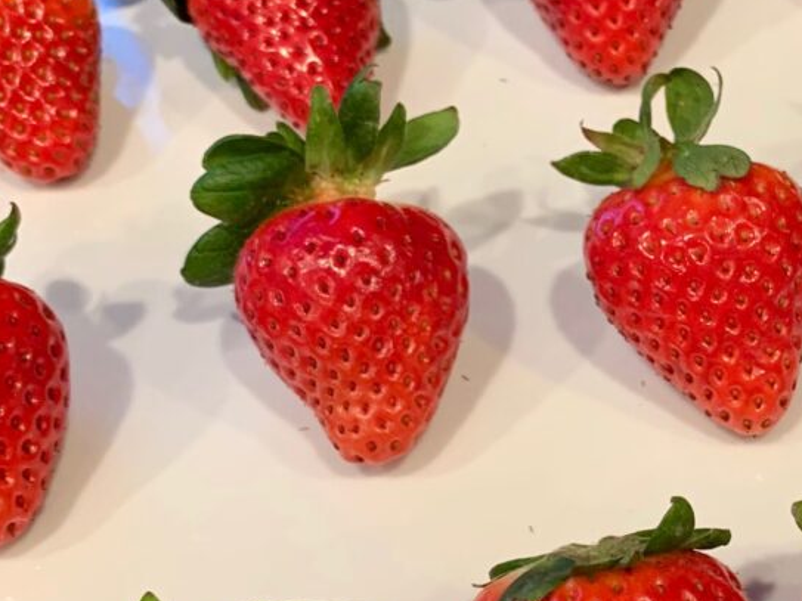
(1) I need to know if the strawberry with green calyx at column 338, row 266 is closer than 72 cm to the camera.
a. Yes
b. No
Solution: a.
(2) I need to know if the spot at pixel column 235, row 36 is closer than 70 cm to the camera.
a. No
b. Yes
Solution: b.
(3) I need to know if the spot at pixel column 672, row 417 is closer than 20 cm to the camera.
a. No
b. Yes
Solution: a.
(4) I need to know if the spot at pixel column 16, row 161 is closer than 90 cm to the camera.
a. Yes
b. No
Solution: a.
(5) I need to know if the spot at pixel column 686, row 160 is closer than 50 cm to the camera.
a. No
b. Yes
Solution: b.
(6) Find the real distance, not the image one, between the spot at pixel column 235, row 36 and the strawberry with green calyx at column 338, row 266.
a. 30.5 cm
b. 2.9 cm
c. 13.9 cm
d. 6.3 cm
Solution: d.
